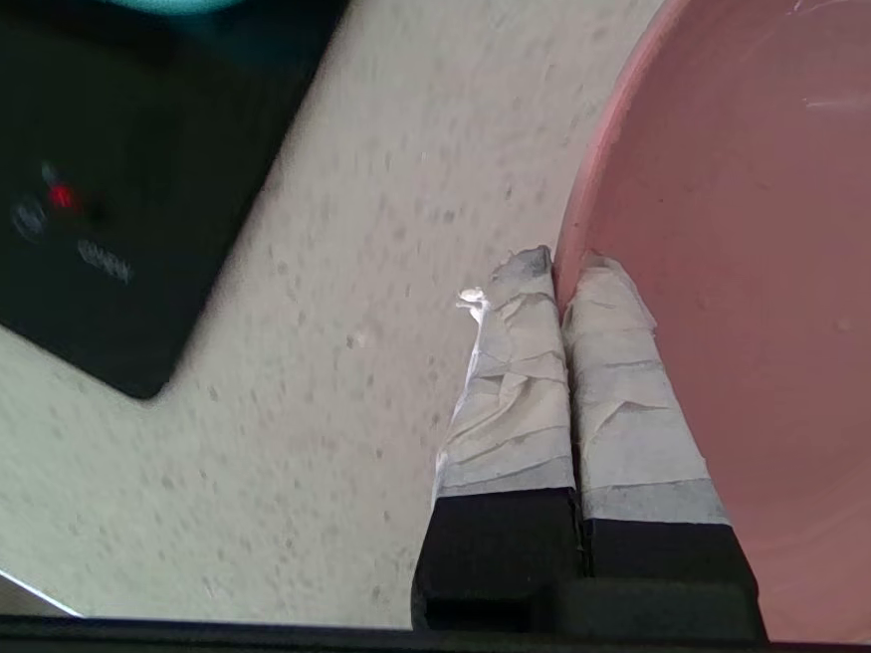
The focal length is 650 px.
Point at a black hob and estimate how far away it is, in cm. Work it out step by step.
Location: (70, 121)
Endpoints: (112, 5), (112, 385)
Span in pixels = 385 - 5 = 380 px
Real span ≈ 14.3 cm
Distance = focal length × real span / span in pixels = 650 × 14.3 / 380 = 24.5 cm
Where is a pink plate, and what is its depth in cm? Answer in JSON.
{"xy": [848, 193], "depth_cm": 16.7}
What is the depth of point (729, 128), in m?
0.152
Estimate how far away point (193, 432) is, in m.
0.259
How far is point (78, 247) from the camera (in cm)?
24.8
